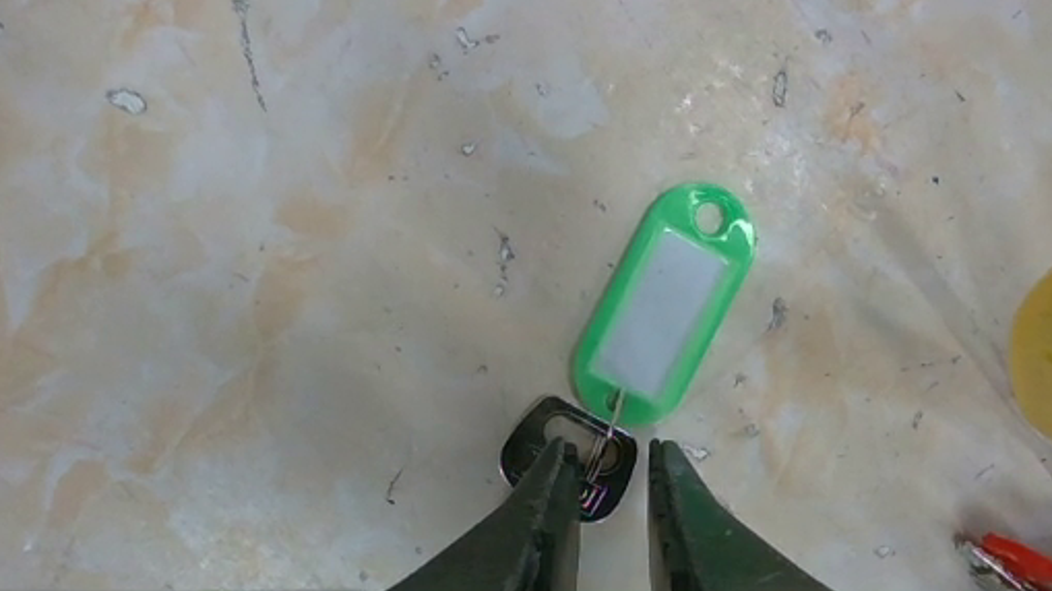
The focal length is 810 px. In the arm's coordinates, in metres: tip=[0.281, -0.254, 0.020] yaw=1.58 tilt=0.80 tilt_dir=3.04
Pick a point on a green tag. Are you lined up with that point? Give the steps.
Green tag: pixel (678, 275)
Spot straight below the gripper: (611, 455)
Offset right in the image ≈ 0.012 m
Offset up in the image ≈ 0.034 m
Image right, in the arm's axes = (cos(yaw), sin(yaw)) = (cos(1.58), sin(1.58)) = (-0.009, 1.000)
Image up, in the arm's axes = (-sin(yaw), cos(yaw)) = (-1.000, -0.009)
Move = offset right · image right + offset up · image up = 0.012 · (-0.009, 1.000) + 0.034 · (-1.000, -0.009) = (-0.034, 0.012) m
Target = tip + move = (0.281, -0.254) + (-0.034, 0.012) = (0.247, -0.242) m
Length of the move = √((-0.034)² + 0.012²) = 0.036 m
Lined up (within 0.02 m)? 0.036 ≥ 0.02, so no
